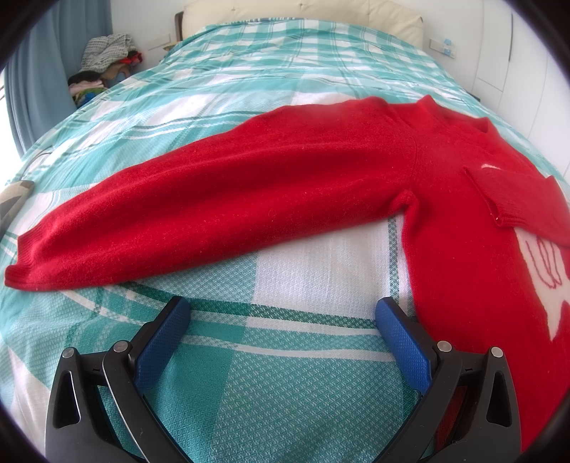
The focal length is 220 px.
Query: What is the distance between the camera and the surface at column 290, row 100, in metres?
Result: 0.205m
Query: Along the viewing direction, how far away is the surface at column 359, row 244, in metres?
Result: 0.110m
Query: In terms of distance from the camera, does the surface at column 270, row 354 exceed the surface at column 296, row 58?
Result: no
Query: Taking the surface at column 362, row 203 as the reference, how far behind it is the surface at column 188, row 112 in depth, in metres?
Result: 0.092m
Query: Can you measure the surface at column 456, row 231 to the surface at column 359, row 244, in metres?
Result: 0.067m
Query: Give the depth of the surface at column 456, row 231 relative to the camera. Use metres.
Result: 0.104m
